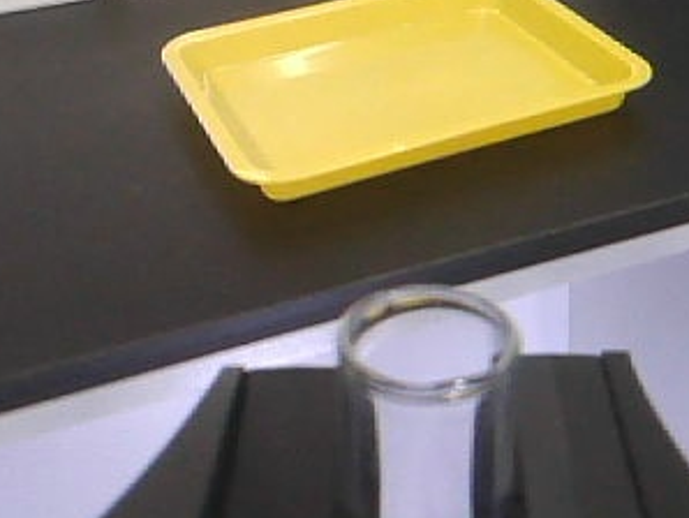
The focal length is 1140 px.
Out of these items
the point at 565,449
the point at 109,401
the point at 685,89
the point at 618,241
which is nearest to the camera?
the point at 565,449

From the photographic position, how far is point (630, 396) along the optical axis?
11.1cm

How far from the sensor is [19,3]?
110.2cm

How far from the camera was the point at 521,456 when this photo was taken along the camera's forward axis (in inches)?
4.03

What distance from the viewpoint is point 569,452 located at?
0.338 ft

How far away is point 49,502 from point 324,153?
0.569 meters

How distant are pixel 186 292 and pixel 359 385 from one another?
0.625 metres

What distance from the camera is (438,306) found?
11.8 cm

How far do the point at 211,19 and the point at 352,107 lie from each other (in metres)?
0.233

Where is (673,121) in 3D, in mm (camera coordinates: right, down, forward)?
(253, -105, 853)

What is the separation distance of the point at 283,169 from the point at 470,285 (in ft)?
0.554

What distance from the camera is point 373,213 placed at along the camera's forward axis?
2.567ft

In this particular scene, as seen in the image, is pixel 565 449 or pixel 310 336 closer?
pixel 565 449

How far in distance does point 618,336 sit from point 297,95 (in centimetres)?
46.3

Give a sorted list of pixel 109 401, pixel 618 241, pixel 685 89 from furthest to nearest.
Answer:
pixel 685 89, pixel 618 241, pixel 109 401

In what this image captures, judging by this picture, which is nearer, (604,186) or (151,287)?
(151,287)

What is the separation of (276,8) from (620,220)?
453 mm

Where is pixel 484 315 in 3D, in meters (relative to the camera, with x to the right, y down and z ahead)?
(0.015, 0.006, 0.118)

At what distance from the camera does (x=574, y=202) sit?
2.545ft

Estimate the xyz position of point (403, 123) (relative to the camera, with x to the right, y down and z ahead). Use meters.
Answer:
(0.046, -0.104, 0.872)

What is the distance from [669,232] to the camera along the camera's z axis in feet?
2.578

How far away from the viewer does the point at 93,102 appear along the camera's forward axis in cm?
94.1
